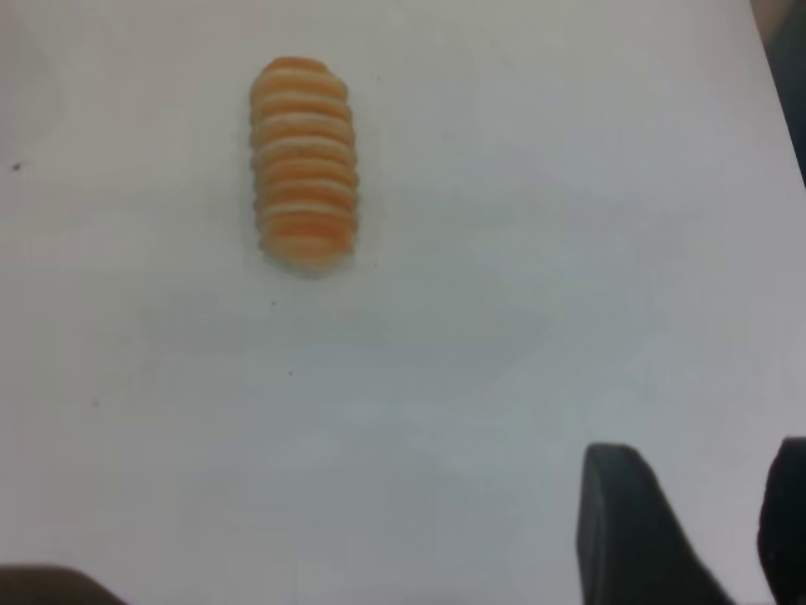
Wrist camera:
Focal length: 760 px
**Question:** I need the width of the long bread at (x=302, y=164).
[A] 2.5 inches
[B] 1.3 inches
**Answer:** [A] 2.5 inches

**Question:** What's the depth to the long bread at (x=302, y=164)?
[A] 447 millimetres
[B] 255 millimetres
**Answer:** [A] 447 millimetres

